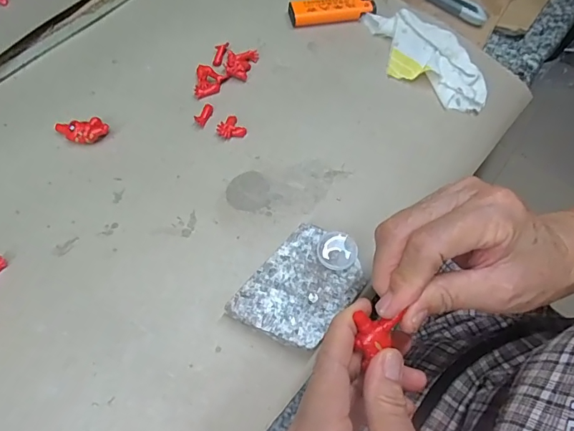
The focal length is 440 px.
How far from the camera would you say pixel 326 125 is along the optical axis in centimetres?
37.0

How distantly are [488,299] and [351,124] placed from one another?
0.635ft

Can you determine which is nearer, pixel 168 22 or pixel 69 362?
pixel 69 362

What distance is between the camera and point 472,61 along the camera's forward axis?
0.394 metres

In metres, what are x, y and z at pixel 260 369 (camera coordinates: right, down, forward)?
(-0.017, 0.098, 0.283)

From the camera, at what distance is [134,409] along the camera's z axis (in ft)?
0.865

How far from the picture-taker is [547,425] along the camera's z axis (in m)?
0.211

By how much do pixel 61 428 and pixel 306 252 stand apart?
181 millimetres

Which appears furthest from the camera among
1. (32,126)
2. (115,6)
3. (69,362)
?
(115,6)

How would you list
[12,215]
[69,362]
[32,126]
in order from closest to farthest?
[69,362], [12,215], [32,126]

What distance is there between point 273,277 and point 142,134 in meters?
0.164

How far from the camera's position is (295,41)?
0.405m

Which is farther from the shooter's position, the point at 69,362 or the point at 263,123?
the point at 263,123

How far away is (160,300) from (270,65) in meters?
0.226

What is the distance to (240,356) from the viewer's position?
28.5 centimetres

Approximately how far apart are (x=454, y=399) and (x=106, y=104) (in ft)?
1.177

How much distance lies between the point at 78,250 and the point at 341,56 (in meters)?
0.275

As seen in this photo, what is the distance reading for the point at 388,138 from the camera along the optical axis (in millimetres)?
364

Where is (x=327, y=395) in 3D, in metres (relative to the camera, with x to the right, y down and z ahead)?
(0.018, 0.080, 0.198)

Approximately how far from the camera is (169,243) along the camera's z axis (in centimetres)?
31.7

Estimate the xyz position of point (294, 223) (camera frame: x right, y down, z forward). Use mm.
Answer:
(6, 6, 329)

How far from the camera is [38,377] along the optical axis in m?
0.271

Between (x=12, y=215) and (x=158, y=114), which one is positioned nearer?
(x=12, y=215)
